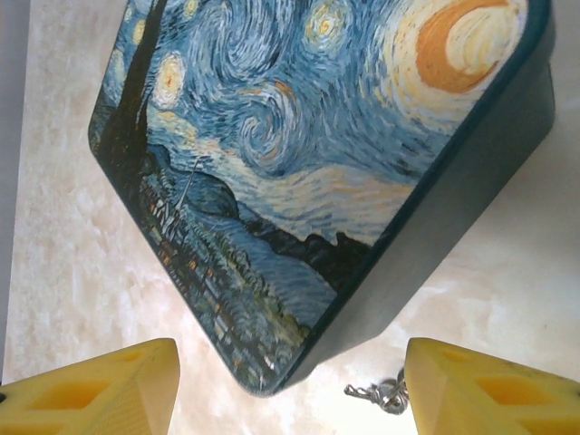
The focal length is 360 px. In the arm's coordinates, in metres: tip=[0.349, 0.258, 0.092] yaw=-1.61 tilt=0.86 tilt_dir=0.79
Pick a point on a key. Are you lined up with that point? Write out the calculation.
Key: pixel (381, 393)
Where the gripper would land if lowered straight down: (305, 351)
Error right in the image ≈ -0.015 m, ignoring height (the point only appears right of the landing spot because of the viewpoint)
Error up in the image ≈ -0.037 m
Image right, in the arm's axes = (cos(yaw), sin(yaw)) = (cos(-1.61), sin(-1.61)) = (-0.039, -0.999)
Image up, in the arm's axes = (-sin(yaw), cos(yaw)) = (0.999, -0.039)
Move = error right × image right + error up × image up = -0.015 × (-0.039, -0.999) + (-0.037) × (0.999, -0.039) = (-0.036, 0.016) m
Target = tip + move = (0.349, 0.258) + (-0.036, 0.016) = (0.313, 0.274) m
Distance to move = √((-0.036)² + 0.016²) = 0.039 m
Lined up (within 0.02 m)? 0.039 ≥ 0.02, so no
